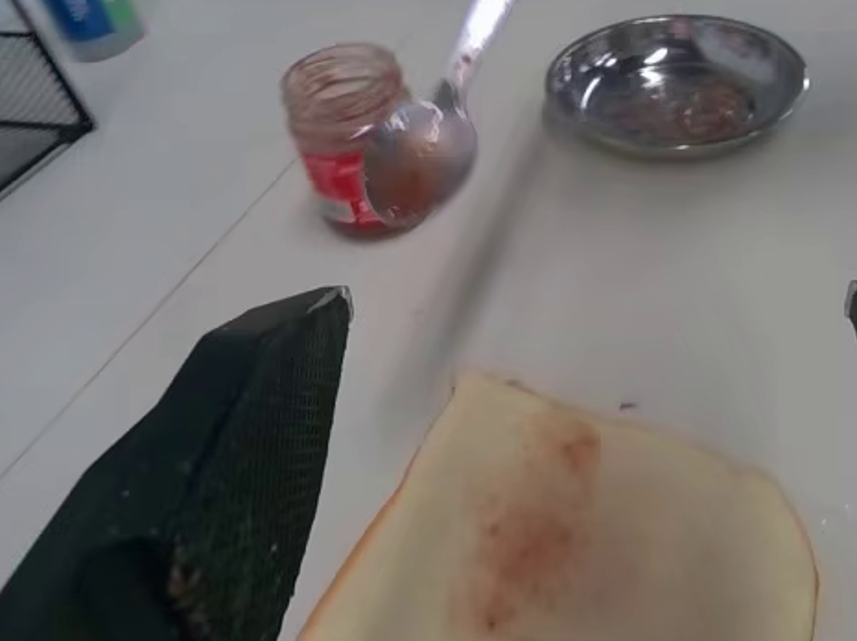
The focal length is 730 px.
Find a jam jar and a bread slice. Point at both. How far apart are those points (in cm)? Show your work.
Jam jar: at (341, 137), depth: about 34.1 cm
Bread slice: at (572, 555), depth: about 23.7 cm
Difference in the image plane: about 18.4 cm
Depth difference = 34.1 - 23.7 = 10.4 cm
Straight-line distance = sqrt(difference in the image plane^2 + depth difference^2) = sqrt(18.4^2 + 10.4^2) = 21.1 cm
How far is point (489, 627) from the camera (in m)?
0.223
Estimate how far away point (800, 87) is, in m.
0.398
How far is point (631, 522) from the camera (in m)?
0.243
